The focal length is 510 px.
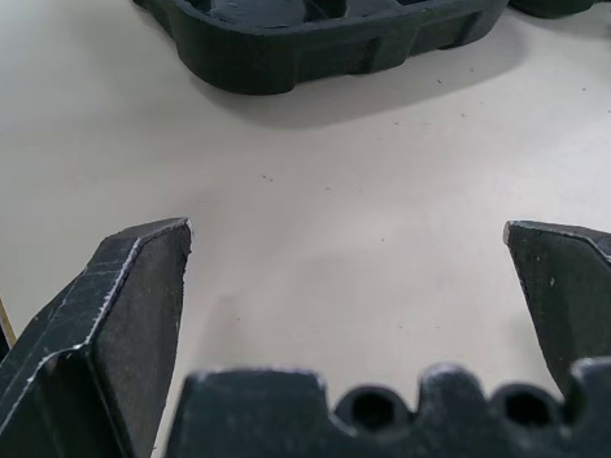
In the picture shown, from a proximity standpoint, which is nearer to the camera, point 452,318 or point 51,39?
point 452,318

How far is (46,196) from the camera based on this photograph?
137 millimetres

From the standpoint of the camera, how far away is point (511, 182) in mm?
164

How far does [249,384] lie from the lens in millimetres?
54

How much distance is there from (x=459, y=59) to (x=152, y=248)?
161mm

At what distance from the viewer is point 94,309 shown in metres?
0.064

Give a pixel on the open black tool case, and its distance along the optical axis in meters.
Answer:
[296,3], 0.177 meters

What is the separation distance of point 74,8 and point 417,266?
15.2cm

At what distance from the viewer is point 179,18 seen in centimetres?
15.5

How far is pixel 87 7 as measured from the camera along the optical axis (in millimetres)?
185

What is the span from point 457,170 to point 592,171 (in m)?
0.050

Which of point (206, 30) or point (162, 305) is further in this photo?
point (206, 30)

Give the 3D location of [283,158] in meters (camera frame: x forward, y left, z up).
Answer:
(0.156, 0.007, 0.021)

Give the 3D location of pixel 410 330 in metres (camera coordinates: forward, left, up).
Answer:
(0.128, -0.026, -0.025)

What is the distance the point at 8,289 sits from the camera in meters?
0.121

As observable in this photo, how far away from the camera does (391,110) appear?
175 millimetres

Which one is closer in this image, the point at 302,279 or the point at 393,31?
the point at 302,279

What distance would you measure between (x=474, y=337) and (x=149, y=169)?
0.326 ft
